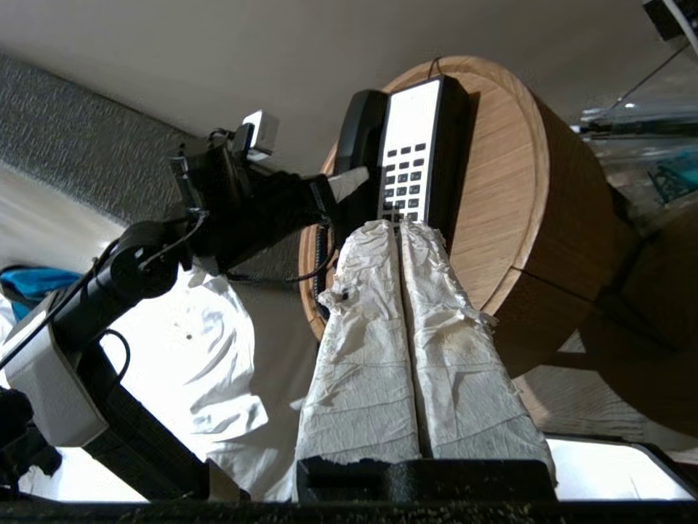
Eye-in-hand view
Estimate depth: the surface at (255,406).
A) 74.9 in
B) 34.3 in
B) 34.3 in
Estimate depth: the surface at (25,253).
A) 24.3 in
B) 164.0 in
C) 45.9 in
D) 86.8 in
C) 45.9 in
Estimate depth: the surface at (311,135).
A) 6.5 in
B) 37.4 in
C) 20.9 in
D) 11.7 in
B) 37.4 in
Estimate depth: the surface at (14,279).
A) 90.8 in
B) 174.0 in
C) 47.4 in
C) 47.4 in
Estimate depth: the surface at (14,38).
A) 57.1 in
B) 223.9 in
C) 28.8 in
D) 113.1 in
C) 28.8 in
